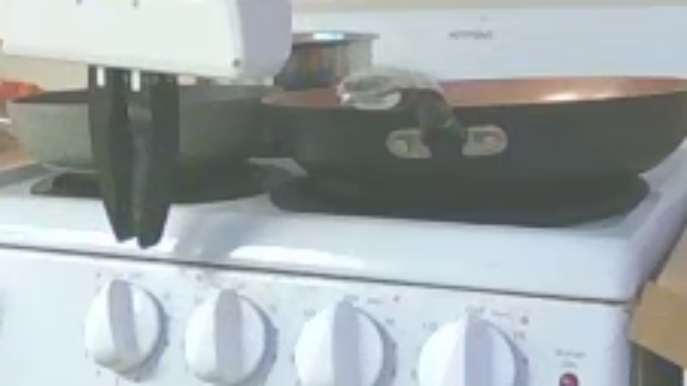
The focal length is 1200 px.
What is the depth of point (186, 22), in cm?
60.9
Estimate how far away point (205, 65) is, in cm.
60.5
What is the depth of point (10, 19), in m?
0.702
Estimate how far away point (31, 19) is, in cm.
68.9
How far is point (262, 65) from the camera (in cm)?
59.8
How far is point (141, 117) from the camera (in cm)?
64.9
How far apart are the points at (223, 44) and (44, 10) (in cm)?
13.8
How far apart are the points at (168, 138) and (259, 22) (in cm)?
10.6
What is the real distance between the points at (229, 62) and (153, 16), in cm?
5.7
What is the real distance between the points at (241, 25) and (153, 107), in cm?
9.0
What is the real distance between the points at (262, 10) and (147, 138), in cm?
10.7
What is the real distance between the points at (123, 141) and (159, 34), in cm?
7.4
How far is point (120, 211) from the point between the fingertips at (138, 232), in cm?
1.8
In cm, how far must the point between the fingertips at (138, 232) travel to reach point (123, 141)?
5.4
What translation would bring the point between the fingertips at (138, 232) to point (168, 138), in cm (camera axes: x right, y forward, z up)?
1.8, -1.4, 5.3
